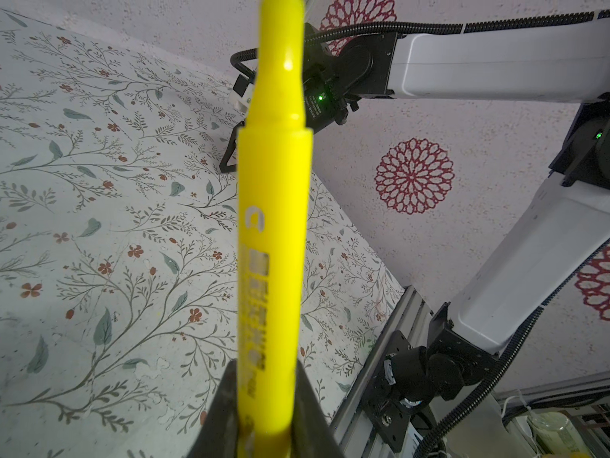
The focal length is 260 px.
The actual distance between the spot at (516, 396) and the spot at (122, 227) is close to 0.822 m.
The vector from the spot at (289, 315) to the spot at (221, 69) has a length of 0.831 m.
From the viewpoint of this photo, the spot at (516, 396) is 0.632 m away.
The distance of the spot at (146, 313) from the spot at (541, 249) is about 0.402 m.
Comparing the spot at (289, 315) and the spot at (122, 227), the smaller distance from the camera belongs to the spot at (289, 315).
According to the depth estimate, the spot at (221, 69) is 0.712 m from the camera.
